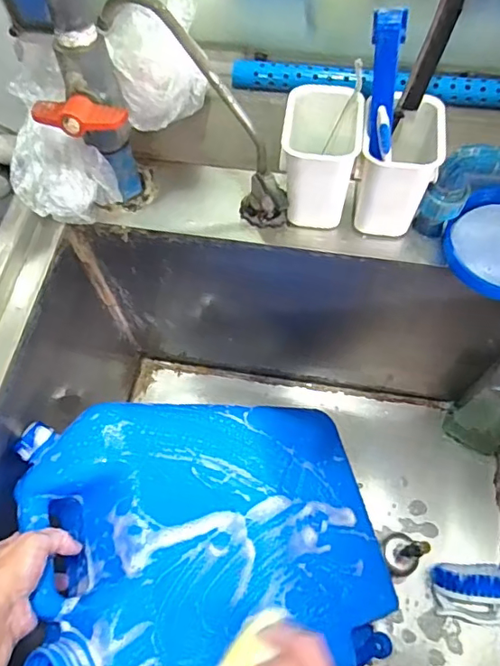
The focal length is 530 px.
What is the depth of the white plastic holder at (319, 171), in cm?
53.0
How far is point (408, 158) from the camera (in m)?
0.48
